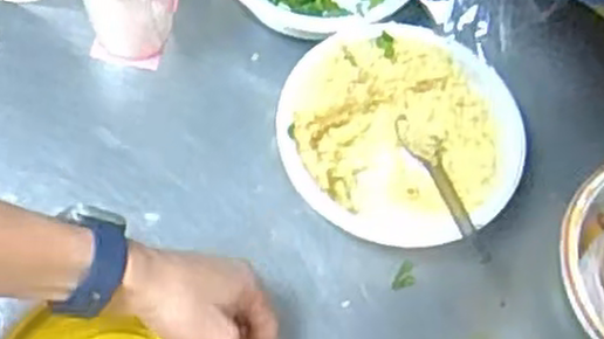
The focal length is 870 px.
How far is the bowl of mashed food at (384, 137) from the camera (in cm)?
65.0
